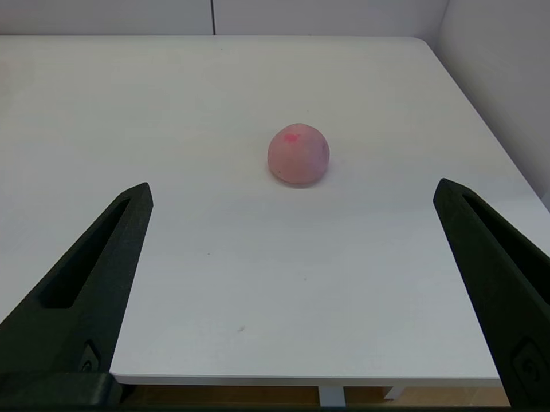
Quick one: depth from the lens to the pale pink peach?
0.358 m.

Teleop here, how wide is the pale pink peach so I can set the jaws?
0.061 m.

